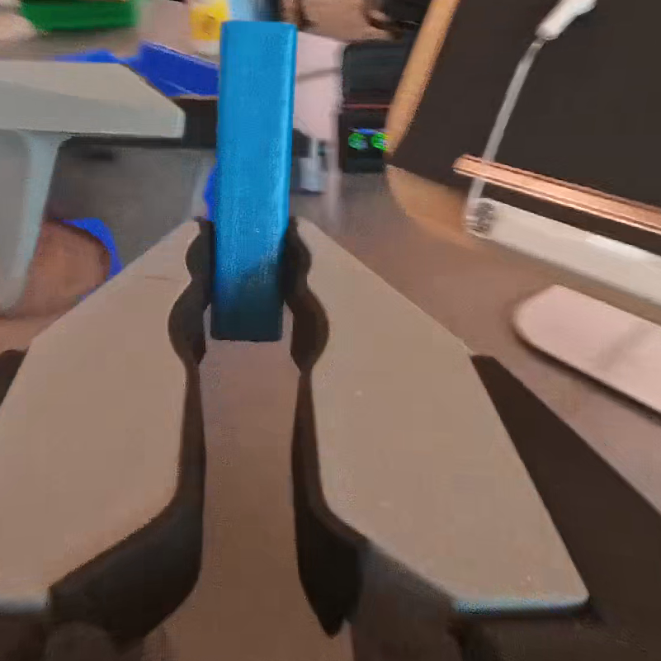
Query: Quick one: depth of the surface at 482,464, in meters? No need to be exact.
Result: It's roughly 0.08 m from the lens.
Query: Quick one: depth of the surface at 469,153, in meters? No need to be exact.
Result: It's roughly 0.28 m from the lens.
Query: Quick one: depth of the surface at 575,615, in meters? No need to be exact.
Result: It's roughly 0.07 m from the lens.
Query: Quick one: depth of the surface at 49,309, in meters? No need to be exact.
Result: It's roughly 0.20 m from the lens.
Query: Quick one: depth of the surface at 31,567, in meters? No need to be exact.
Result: It's roughly 0.06 m from the lens.
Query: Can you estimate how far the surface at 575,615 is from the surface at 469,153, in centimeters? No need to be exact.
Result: About 24 cm, straight-line.
